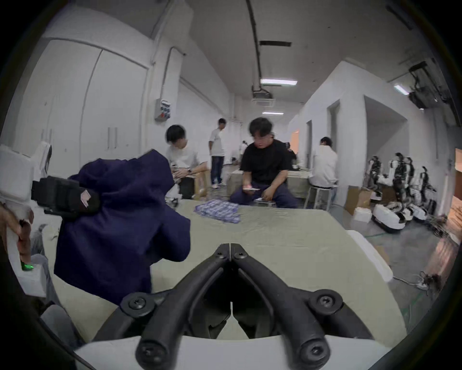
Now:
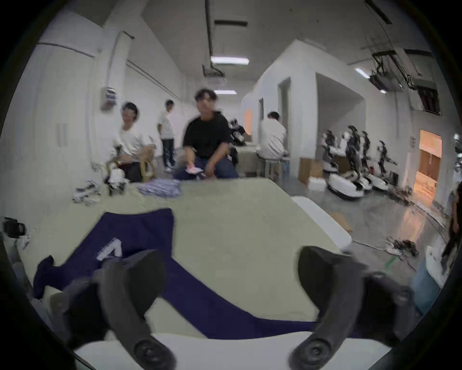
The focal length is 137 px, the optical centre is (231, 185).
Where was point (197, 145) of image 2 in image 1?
[255, 170]
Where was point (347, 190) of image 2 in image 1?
[390, 222]
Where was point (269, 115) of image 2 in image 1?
[321, 141]
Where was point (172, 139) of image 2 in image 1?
[222, 157]
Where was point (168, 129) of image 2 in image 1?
[219, 146]
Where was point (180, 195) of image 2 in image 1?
[239, 220]
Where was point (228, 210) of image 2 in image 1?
[293, 244]
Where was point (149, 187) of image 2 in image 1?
[207, 208]
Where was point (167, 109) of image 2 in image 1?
[220, 127]
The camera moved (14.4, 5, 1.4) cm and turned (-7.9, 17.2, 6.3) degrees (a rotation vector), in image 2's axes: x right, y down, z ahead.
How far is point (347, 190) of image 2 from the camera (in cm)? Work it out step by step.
Same point in image 1: (390, 222)
Lens distortion: too large to triangulate
Depth ≈ 162.6 cm
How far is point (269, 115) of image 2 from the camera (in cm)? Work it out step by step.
Same point in image 1: (321, 141)
Lens distortion: too large to triangulate
Depth ≈ 204.2 cm
